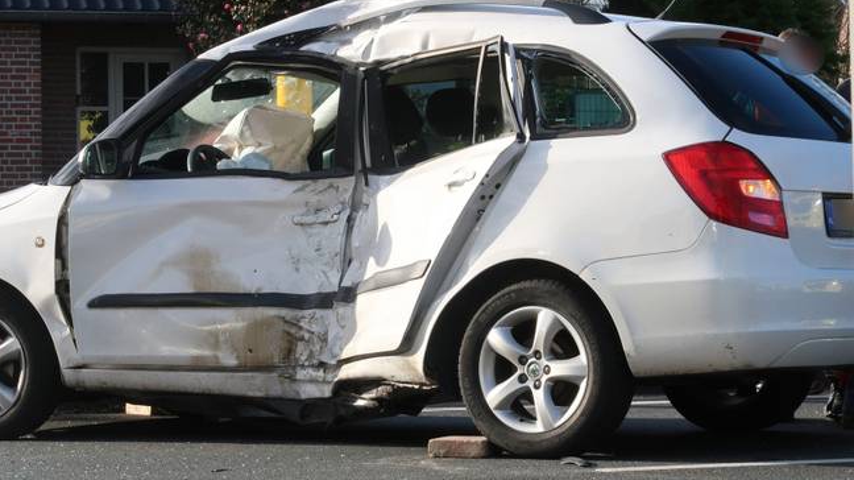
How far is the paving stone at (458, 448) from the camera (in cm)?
1237.2
